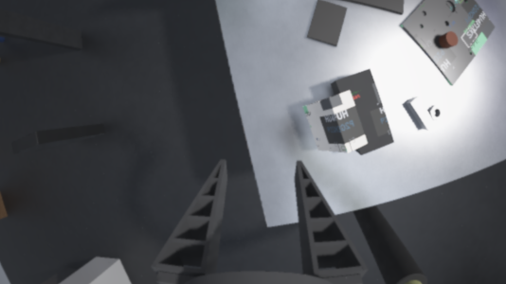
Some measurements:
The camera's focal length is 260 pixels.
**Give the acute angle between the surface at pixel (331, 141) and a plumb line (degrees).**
22 degrees

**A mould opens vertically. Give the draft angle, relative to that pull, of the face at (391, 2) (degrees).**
90 degrees

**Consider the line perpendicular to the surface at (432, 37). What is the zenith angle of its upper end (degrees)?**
0 degrees

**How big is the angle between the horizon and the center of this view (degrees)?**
77 degrees

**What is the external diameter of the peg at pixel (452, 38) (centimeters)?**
2.8 cm

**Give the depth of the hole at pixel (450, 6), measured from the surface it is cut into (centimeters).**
0.7 cm

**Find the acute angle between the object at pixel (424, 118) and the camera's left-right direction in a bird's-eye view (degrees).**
51 degrees

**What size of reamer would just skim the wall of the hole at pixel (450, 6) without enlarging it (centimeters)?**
2.6 cm

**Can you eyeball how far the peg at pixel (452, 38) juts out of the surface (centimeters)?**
2.8 cm

